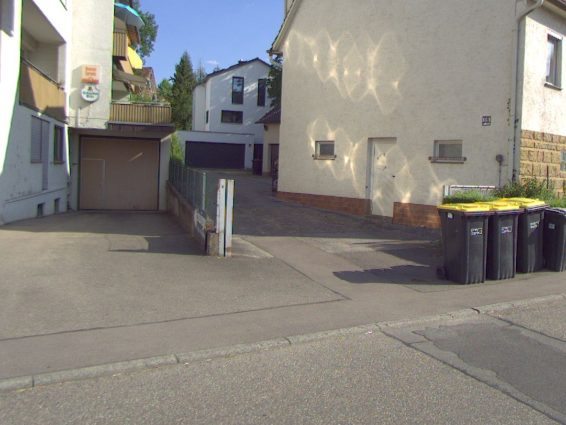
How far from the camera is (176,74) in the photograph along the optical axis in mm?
79016

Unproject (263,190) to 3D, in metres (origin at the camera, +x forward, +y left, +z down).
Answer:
(18.05, 0.67, -0.73)

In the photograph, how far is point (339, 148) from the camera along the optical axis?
14597 millimetres

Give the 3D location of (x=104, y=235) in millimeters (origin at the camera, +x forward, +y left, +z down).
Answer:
(10577, 3499, 418)

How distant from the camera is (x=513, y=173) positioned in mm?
10659

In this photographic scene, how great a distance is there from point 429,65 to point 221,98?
117ft

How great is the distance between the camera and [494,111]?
10941 mm

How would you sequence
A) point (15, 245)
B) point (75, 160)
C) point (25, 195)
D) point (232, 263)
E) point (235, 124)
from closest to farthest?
point (232, 263) → point (15, 245) → point (25, 195) → point (75, 160) → point (235, 124)

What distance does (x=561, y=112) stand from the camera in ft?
39.2

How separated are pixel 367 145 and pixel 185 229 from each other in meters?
5.51

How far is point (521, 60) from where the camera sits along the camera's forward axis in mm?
10543

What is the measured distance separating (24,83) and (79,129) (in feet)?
25.4

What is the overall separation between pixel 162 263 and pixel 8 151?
7.96 metres

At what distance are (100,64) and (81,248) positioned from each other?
14.4 meters

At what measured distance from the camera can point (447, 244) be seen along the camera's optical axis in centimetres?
722

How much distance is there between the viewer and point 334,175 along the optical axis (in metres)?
14.8

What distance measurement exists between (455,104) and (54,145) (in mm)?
15126

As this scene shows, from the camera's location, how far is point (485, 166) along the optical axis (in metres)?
11.2

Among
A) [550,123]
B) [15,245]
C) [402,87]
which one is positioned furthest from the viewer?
[402,87]

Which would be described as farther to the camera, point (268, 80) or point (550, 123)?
point (268, 80)

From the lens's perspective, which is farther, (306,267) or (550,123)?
(550,123)

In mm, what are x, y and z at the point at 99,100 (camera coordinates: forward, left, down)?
(20909, 7256, -4271)

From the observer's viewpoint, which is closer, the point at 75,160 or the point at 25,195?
the point at 25,195
